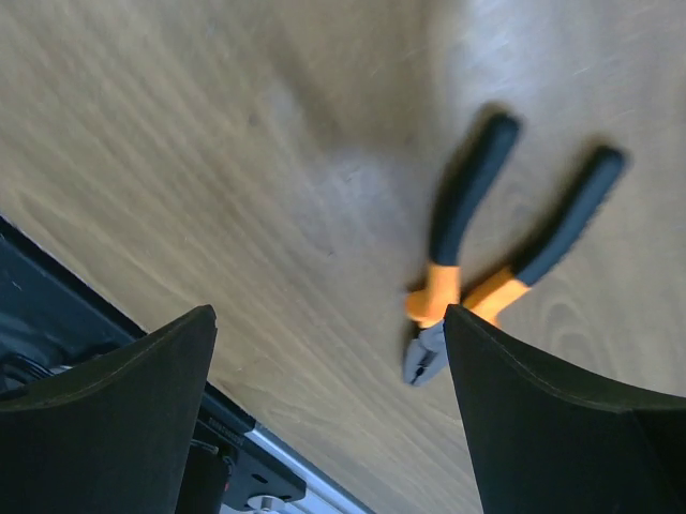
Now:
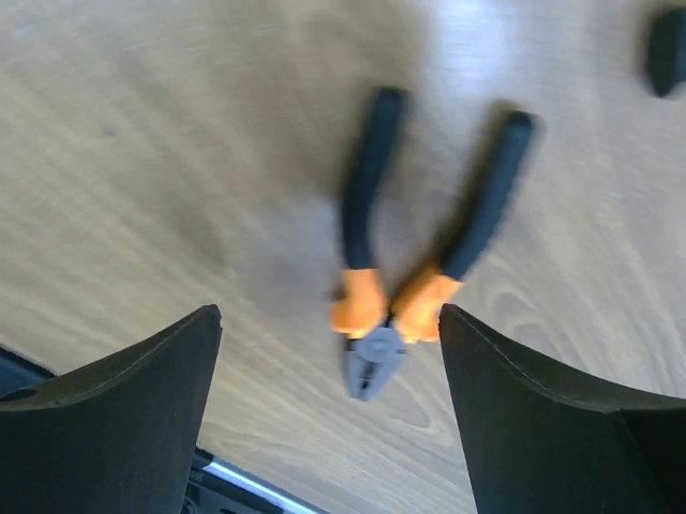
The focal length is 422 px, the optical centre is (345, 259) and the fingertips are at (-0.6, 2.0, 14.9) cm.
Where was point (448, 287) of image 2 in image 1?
[518, 291]
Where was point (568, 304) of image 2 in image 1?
[615, 320]
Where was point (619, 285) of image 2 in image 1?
[663, 308]
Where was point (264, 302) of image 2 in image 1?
[345, 286]
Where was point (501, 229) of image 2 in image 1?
[573, 246]
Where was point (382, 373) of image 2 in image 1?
[435, 363]
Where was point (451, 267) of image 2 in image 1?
[524, 274]
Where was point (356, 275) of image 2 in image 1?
[438, 271]
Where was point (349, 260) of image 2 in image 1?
[435, 257]
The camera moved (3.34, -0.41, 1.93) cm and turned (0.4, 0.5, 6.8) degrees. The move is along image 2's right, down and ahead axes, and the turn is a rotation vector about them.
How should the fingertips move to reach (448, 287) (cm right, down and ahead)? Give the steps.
Match in image 1: (518, 291)
Lens distortion: small
Corrected for the turn = (518, 291) rotated by (-0.4, -0.5, -6.8) degrees = (517, 273)
Parallax in x = 517 - 448 = 69 px
Pixels from centre = 517 - 345 = 172 px
Depth = (focal length * move right - pixels from centre * move ahead) / parallax = (422 * 3.34 - 172 * 1.93) / 69 = (1409.48 - 331.96) / 69 = 1077.52 / 69 = 15.6 cm
Right of the camera = (x - centre x) * depth / focal length = (448 - 345) * 15.6 / 422 = 3.8 cm
Down from the camera = (y - centre y) * depth / focal length = (287 - 259) * 15.6 / 422 = 1.0 cm
From the fingertips = (right, down, depth) - fingertips = (3.8, 1.0, 15.6) - (-0.6, 2.0, 14.9) = (4.4, -1.0, 0.7) cm
Between the fingers? maybe
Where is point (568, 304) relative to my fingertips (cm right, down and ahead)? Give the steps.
Match in image 1: (615, 320)
Lens distortion: small
Corrected for the turn = (615, 320) rotated by (-0.4, -0.5, -6.8) degrees = (616, 291)
Parallax in x = 616 - 568 = 48 px
Pixels from centre = 616 - 345 = 271 px
Depth = (focal length * move right - pixels from centre * move ahead) / parallax = (422 * 3.34 - 271 * 1.93) / 48 = (1409.48 - 523.03) / 48 = 886.45 / 48 = 18.5 cm
Right of the camera = (x - centre x) * depth / focal length = (568 - 345) * 18.5 / 422 = 9.8 cm
Down from the camera = (y - centre y) * depth / focal length = (304 - 259) * 18.5 / 422 = 2.0 cm
From the fingertips = (right, down, depth) - fingertips = (9.8, 2.0, 18.5) - (-0.6, 2.0, 14.9) = (10.4, 0.0, 3.6) cm
Between the fingers? no
